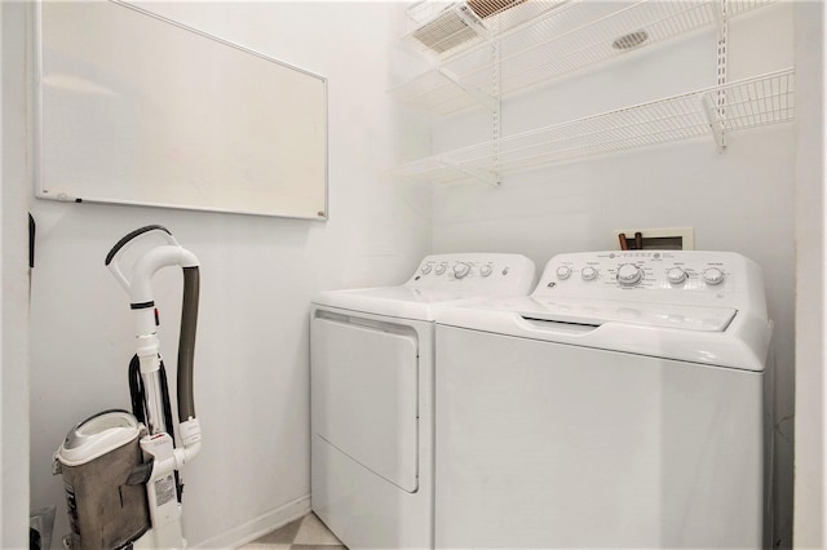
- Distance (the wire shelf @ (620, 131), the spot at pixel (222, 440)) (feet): 6
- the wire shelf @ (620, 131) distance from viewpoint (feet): 5
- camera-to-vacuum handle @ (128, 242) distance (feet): 4
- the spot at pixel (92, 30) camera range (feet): 4
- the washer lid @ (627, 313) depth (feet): 4
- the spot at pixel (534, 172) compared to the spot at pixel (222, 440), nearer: spot at pixel (222, 440)
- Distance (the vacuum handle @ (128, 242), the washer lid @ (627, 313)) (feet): 4
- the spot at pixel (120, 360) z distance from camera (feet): 4
